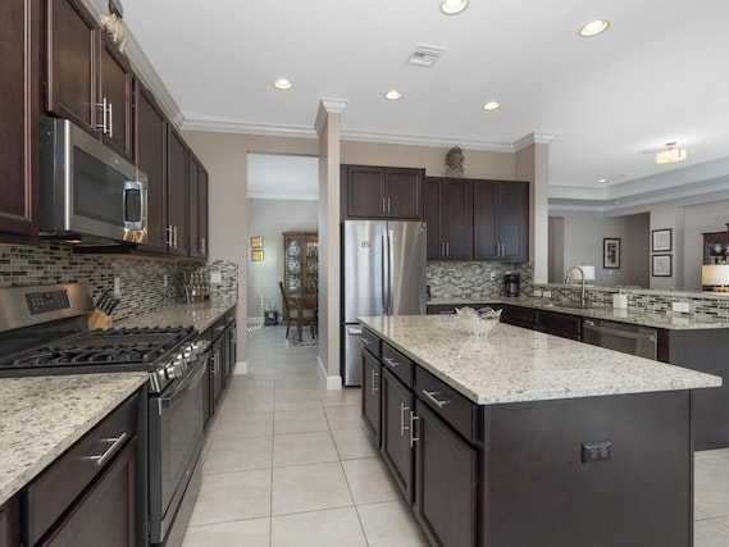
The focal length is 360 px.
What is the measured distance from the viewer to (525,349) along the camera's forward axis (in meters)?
1.72

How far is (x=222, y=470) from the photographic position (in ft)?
7.08

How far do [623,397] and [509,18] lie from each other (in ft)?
7.85

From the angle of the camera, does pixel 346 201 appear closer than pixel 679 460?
No

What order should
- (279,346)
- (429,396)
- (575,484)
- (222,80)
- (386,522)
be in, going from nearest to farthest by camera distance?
(575,484) → (429,396) → (386,522) → (222,80) → (279,346)

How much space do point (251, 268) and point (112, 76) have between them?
6.30 meters

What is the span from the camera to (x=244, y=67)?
2948mm

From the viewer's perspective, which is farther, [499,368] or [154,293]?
[154,293]

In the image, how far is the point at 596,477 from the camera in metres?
1.21

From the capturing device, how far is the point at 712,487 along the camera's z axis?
216 cm

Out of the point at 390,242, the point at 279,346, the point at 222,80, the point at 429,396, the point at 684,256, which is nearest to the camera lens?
the point at 429,396

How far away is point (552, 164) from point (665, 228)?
355cm

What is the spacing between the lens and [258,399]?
10.9 feet

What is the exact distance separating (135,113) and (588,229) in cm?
964

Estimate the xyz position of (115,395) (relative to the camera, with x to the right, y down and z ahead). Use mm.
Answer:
(-751, 367, 1058)

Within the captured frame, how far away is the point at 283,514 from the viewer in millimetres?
1796

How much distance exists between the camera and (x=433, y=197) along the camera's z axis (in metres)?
4.48

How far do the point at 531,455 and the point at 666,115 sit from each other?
4.67 meters

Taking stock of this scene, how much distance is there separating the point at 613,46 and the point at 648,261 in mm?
7436

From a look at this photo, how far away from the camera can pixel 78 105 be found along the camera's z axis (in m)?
1.34

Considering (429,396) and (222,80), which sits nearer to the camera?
(429,396)

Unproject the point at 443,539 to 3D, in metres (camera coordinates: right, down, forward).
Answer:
(0.29, 0.99, 1.37)

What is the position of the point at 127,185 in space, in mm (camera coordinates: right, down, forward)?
(-1102, -410, 1630)
